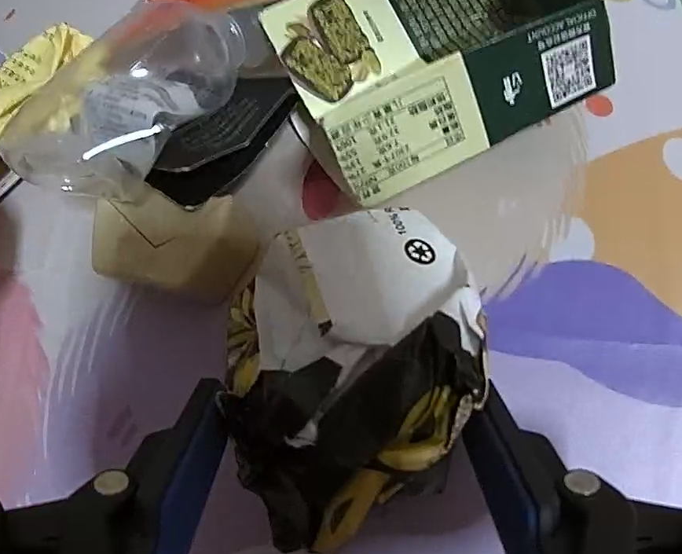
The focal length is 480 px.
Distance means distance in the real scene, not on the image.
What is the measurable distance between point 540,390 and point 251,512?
95mm

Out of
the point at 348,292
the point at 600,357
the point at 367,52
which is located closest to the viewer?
the point at 348,292

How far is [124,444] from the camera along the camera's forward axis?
0.502 feet

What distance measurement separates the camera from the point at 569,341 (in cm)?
12.7

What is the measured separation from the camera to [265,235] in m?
0.161

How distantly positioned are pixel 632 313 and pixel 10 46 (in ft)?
1.342

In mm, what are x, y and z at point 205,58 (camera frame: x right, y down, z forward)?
(-42, -66, 132)

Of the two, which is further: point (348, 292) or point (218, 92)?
point (218, 92)

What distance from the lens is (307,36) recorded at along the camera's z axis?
0.472 feet

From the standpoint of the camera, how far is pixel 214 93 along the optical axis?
0.433 ft

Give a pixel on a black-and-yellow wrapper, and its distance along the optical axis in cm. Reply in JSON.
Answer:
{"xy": [351, 389], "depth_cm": 9.0}

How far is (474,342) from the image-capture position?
97 mm

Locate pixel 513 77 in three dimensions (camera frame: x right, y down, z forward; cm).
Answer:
(4.4, -5.1, 10.9)

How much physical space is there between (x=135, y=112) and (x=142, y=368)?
0.088 meters

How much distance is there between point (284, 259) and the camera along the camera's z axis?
0.370 feet

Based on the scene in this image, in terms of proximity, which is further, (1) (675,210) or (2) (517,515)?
(1) (675,210)

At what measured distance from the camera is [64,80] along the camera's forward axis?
0.132m

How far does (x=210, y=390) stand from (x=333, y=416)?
3.5cm
